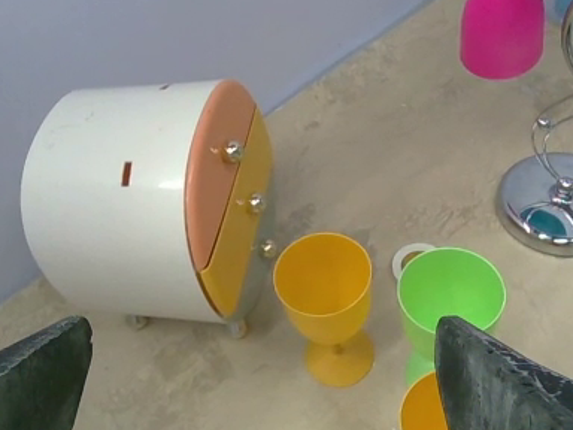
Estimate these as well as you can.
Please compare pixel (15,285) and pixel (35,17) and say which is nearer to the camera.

pixel (35,17)

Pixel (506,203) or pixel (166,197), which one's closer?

pixel (166,197)

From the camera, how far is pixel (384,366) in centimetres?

roughly 60.3 centimeters

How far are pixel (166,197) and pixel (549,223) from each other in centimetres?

roughly 43.2 centimeters

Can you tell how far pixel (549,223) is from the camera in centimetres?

roughly 65.2 centimeters

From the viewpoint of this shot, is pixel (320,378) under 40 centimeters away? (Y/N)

N

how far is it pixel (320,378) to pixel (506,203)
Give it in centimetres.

roughly 30.0 centimeters

